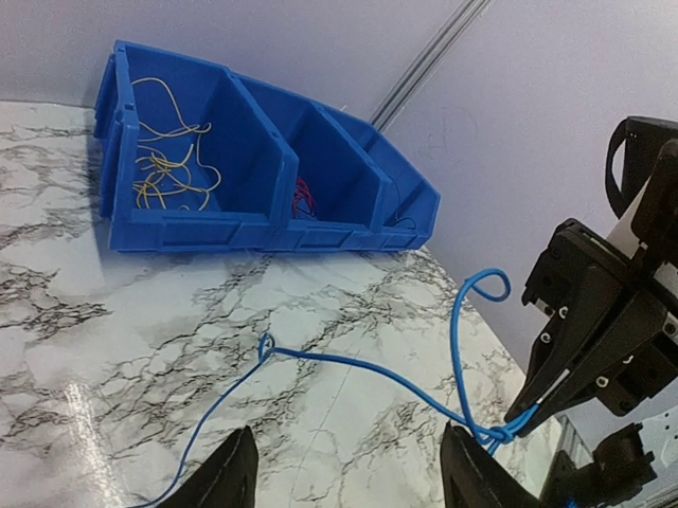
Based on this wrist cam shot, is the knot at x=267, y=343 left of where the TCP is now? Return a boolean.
true
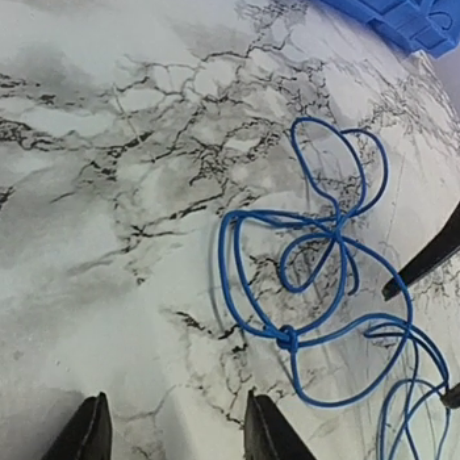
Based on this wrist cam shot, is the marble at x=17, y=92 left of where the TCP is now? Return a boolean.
true
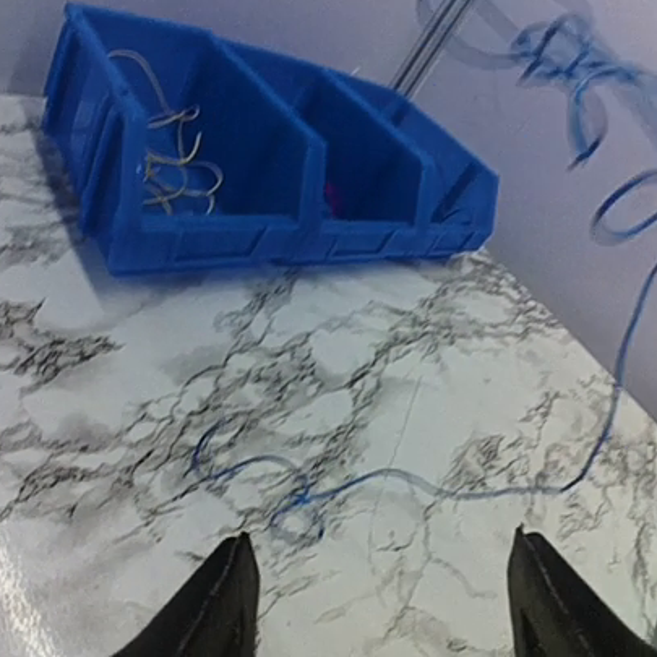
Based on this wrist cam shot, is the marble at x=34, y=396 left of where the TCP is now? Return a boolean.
true
